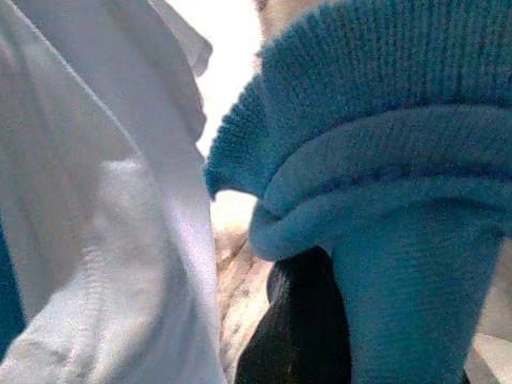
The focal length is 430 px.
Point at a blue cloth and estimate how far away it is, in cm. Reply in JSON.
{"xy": [410, 160], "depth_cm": 5.7}
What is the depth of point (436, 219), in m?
0.06
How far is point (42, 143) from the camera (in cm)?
16.8
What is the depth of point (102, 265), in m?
0.15
